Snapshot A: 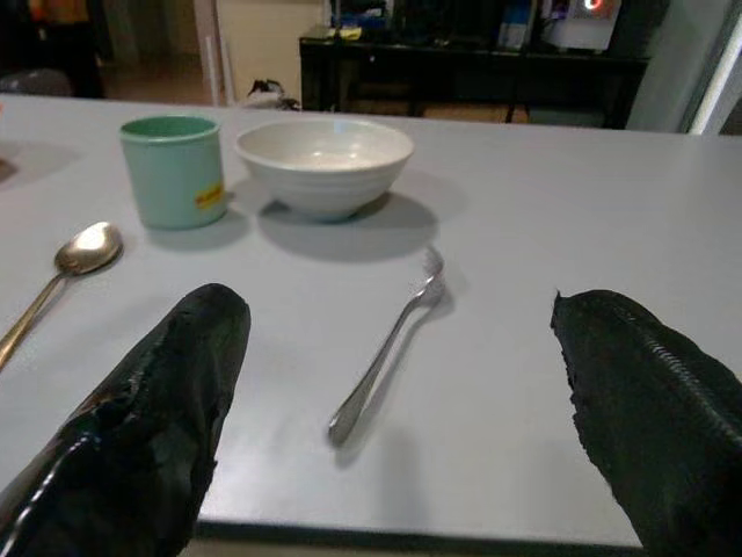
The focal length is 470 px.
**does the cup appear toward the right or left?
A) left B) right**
A) left

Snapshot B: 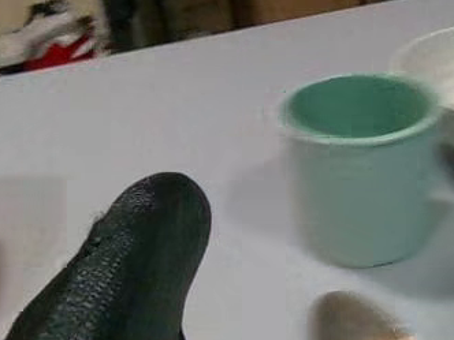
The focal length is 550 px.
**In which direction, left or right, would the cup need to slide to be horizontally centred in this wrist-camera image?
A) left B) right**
A) left

